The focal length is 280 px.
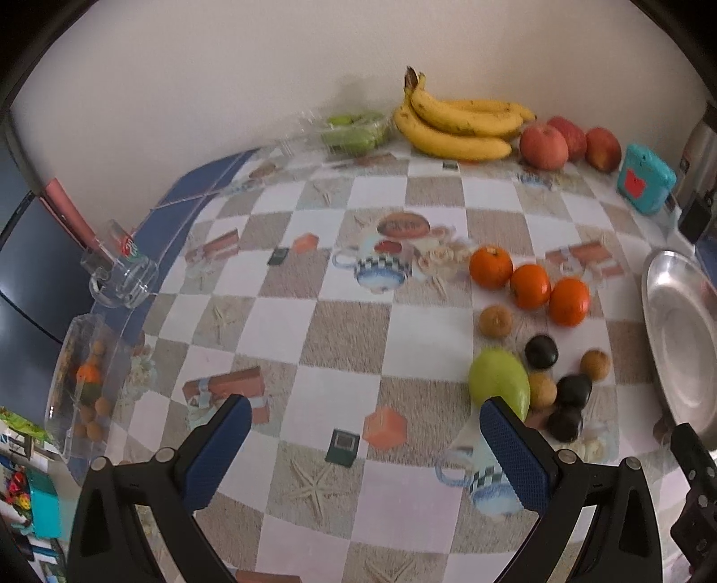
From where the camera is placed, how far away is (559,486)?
49 millimetres

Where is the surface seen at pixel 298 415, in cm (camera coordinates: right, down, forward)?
(-4.8, 7.4, 19.1)

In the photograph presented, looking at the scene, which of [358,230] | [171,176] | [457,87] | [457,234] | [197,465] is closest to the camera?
[197,465]

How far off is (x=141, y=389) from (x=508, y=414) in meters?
0.338

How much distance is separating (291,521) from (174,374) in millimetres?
184

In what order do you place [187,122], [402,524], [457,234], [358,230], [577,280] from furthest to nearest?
1. [187,122]
2. [358,230]
3. [457,234]
4. [577,280]
5. [402,524]

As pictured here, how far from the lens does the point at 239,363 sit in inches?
8.76

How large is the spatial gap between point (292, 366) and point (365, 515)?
0.126 metres

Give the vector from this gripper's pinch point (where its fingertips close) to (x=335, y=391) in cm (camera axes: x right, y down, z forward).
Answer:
(-2.0, 2.1, 6.5)

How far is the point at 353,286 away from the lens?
0.241 m

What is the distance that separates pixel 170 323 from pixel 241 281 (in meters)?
0.107

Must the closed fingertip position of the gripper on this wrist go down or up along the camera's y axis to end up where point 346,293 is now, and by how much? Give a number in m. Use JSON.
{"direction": "up", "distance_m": 0.054}

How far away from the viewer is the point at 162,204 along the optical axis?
0.468 metres

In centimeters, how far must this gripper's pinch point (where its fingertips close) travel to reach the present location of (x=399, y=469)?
7.5

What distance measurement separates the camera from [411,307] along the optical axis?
0.724 ft

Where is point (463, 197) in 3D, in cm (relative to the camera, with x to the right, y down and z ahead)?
(11.2, -13.2, 27.2)

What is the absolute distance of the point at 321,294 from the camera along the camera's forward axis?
0.243 metres

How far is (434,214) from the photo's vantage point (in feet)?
0.879

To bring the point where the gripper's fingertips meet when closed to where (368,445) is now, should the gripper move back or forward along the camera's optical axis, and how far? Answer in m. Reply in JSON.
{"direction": "forward", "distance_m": 0.041}

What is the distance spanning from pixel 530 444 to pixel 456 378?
11.6 centimetres

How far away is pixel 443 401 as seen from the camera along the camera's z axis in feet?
0.584

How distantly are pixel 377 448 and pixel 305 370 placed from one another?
0.081 m

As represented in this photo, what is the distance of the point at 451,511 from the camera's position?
0.137 meters

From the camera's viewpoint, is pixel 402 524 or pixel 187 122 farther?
pixel 187 122

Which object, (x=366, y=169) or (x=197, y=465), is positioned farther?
(x=366, y=169)

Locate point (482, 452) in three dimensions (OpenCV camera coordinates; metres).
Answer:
(0.079, 0.090, 0.153)
